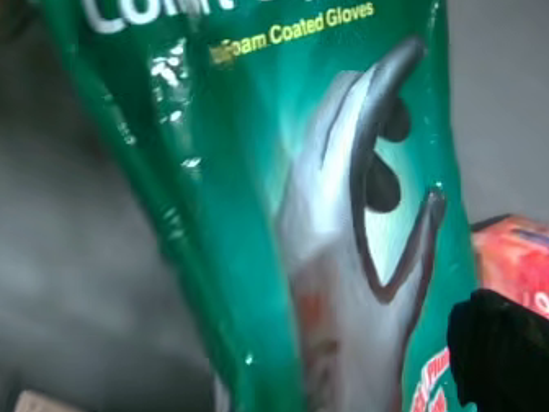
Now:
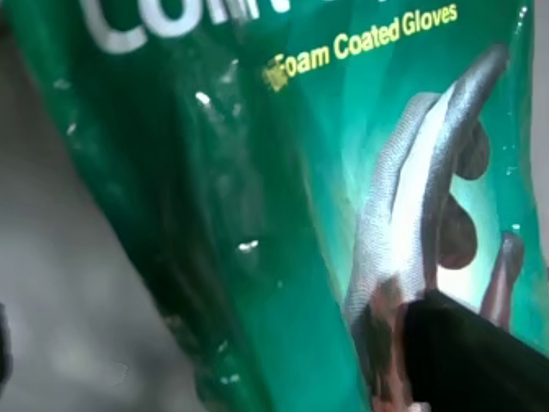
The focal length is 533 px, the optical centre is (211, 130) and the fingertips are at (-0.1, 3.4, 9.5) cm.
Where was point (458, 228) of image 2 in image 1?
[382, 178]
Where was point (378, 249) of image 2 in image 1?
[310, 187]
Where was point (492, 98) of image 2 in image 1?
[412, 78]
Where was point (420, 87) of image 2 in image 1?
[344, 66]
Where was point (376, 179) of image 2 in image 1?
[309, 135]
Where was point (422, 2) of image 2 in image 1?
[342, 1]
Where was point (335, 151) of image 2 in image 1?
[274, 113]
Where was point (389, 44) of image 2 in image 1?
[315, 33]
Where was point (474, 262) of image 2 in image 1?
[399, 209]
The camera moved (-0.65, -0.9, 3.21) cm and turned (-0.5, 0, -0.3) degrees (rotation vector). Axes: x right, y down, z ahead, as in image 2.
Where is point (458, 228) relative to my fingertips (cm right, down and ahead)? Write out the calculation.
Same point in image 1: (382, 178)
Lens distortion: small
With the camera's turn undone = (382, 178) rotated by (0.5, 0, 0.3) degrees = (382, 174)
Disparity in x = 382 - 458 = -76 px
Pixels from centre = 382 - 211 = 171 px
Depth = (focal length * move right - pixels from centre * move ahead) / disparity = (533 * (-0.65) - 171 * 3.21) / (-76) = (-346.45 - 548.91) / (-76) = -895.36 / (-76) = 11.8 cm
Right of the camera = (x - centre x) * depth / focal length = (458 - 211) * 11.8 / 533 = 5.5 cm
Down from the camera = (y - centre y) * depth / focal length = (228 - 130) * 11.8 / 533 = 2.2 cm
Offset = (right, down, depth) - fingertips = (5.5, 2.2, 11.8) - (-0.1, 3.4, 9.5) = (5.6, -1.2, 2.3) cm
Between the fingers? no
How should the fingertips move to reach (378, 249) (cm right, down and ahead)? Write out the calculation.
Same point in image 1: (310, 187)
Lens distortion: small
With the camera's turn undone = (310, 187) rotated by (0.5, 0, 0.3) degrees = (310, 183)
Disparity in x = 310 - 378 = -68 px
Pixels from centre = 310 - 211 = 99 px
Depth = (focal length * move right - pixels from centre * move ahead) / disparity = (533 * (-0.65) - 99 * 3.21) / (-68) = (-346.45 - 317.79) / (-68) = -664.24 / (-68) = 9.8 cm
Right of the camera = (x - centre x) * depth / focal length = (378 - 211) * 9.8 / 533 = 3.1 cm
Down from the camera = (y - centre y) * depth / focal length = (249 - 130) * 9.8 / 533 = 2.2 cm
Offset = (right, down, depth) - fingertips = (3.1, 2.2, 9.8) - (-0.1, 3.4, 9.5) = (3.2, -1.2, 0.3) cm
Between the fingers? maybe
